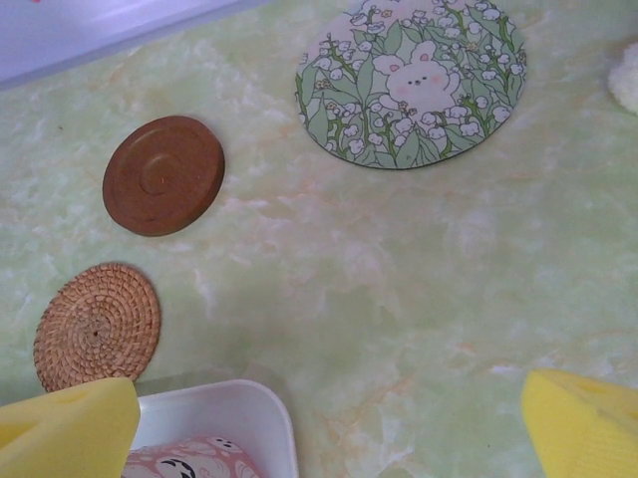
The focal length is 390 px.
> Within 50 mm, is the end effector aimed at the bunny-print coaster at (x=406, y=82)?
no
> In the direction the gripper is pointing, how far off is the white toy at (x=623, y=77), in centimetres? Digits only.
20.0
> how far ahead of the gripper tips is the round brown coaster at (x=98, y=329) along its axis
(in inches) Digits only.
6.6
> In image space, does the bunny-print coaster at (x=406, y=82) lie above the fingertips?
yes
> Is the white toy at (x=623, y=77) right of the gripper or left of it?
right
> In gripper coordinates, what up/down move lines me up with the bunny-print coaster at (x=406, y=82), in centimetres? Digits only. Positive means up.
5.7
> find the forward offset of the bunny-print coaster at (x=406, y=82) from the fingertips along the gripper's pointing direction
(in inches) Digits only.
10.3
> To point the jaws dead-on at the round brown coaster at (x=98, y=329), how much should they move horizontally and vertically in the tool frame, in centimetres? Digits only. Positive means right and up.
[-17.2, -11.3]
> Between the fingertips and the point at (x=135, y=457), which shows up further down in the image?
the point at (x=135, y=457)
